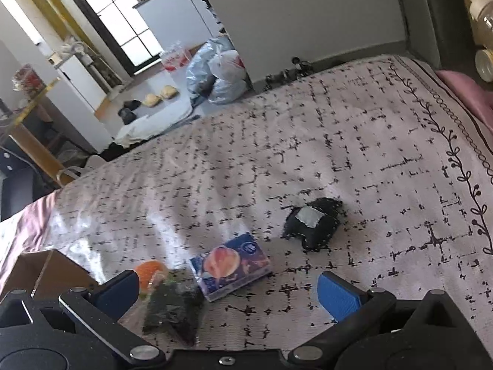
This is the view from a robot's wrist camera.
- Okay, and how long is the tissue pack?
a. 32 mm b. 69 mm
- b. 69 mm
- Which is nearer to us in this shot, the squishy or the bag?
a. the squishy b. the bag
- b. the bag
